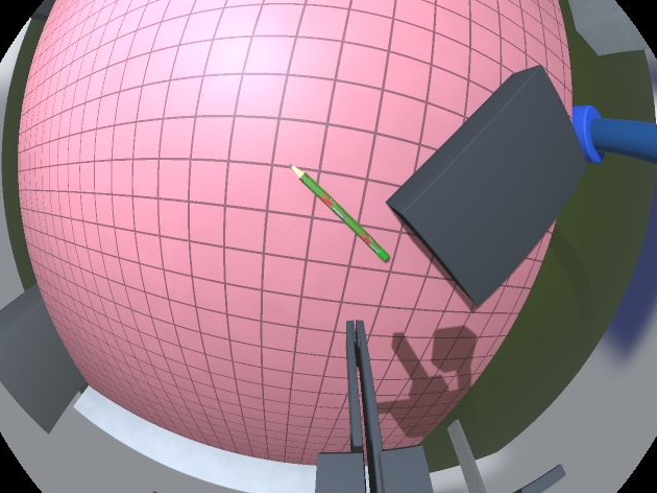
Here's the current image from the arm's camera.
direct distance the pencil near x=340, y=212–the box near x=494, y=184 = 13.9 centimetres
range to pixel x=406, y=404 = 33.1 centimetres
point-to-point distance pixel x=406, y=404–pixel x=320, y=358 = 20.2 centimetres
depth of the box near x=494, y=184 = 15.5 centimetres
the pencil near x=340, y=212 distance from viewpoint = 20.8 centimetres
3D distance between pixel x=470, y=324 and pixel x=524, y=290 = 9.9 centimetres
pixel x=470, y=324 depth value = 26.9 centimetres
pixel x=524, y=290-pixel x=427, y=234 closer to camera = Pixel x=427, y=234
